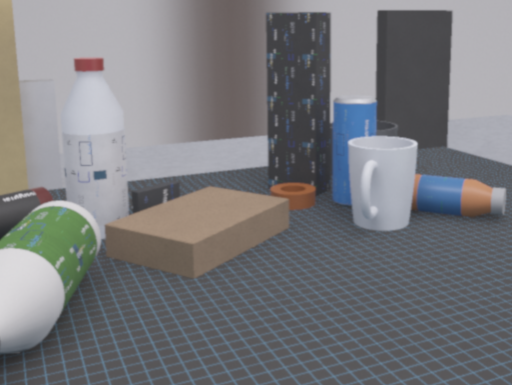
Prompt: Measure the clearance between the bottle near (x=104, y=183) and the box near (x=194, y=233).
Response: 4 cm.

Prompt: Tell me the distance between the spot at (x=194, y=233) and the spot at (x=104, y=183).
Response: 14 cm.

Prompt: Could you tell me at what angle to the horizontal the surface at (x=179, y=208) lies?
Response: 0°.

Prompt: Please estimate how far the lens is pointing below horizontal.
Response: 15°.

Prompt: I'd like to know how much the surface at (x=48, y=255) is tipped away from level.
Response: 42°.

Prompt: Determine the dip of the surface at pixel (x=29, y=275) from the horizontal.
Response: 48°.

